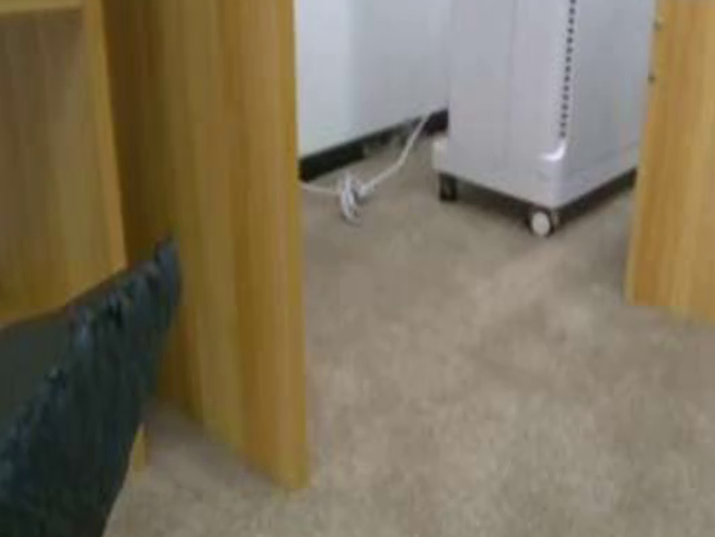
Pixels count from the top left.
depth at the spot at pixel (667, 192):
1.044 meters
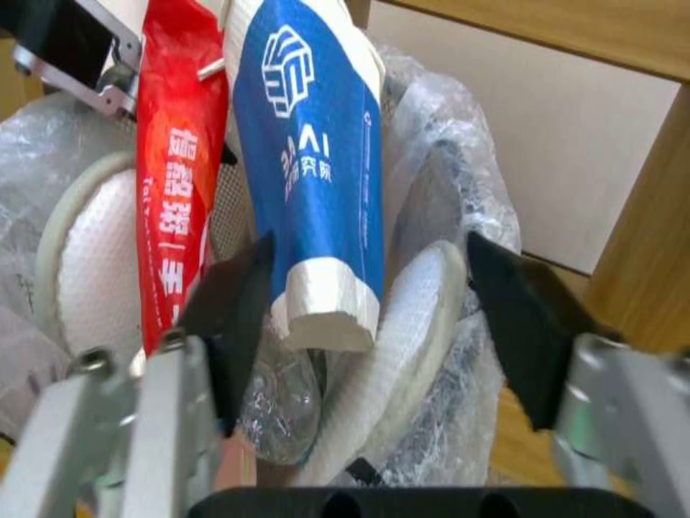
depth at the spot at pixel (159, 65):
0.151 meters
